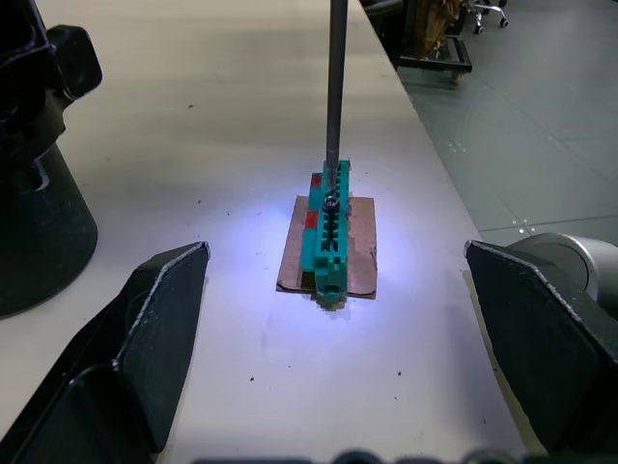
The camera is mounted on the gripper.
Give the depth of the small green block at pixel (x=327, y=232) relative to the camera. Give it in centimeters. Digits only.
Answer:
11
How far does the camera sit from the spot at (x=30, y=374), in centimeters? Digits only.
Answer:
9
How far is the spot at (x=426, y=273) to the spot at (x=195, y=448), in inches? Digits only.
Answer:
3
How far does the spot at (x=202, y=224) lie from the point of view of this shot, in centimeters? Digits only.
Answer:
13
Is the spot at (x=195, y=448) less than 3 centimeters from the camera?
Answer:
no
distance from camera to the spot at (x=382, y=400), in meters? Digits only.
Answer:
0.09
